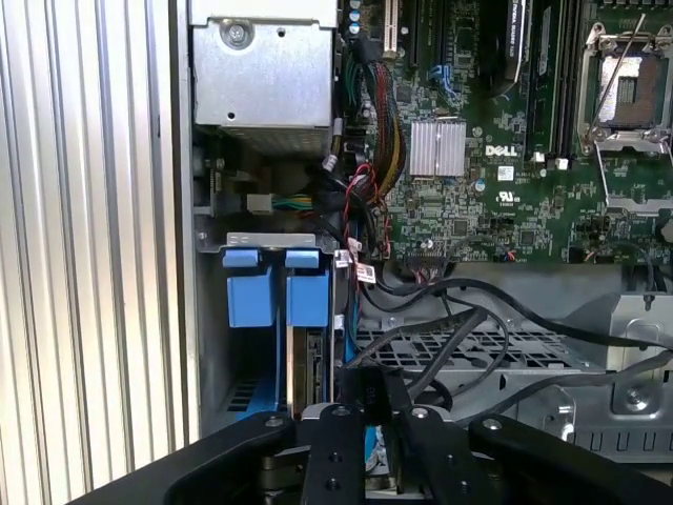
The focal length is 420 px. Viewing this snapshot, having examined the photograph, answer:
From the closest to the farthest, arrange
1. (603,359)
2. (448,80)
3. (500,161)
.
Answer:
(603,359), (448,80), (500,161)

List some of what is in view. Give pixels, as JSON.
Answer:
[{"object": "black wire", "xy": [451, 351]}]

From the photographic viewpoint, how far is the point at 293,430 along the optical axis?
0.101 m

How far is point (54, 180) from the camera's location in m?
0.343

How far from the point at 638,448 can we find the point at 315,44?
335mm

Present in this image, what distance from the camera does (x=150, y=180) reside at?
351 millimetres

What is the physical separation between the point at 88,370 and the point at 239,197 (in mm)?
257

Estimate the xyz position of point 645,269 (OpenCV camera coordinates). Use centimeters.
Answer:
(27.0, 1.0, 35.9)

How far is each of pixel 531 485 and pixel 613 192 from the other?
0.339m

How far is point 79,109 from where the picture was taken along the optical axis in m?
0.339

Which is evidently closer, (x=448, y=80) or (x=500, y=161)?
(x=448, y=80)

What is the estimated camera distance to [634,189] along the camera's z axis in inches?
13.65

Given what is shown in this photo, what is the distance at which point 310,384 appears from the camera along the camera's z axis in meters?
0.223

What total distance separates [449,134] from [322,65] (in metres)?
0.171

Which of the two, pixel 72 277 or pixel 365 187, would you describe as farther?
pixel 72 277

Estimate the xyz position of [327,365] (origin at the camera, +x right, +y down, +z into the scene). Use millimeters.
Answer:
(-4, 58, 224)

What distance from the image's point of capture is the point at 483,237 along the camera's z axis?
0.343 metres

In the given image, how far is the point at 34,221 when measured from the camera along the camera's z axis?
1.134 ft
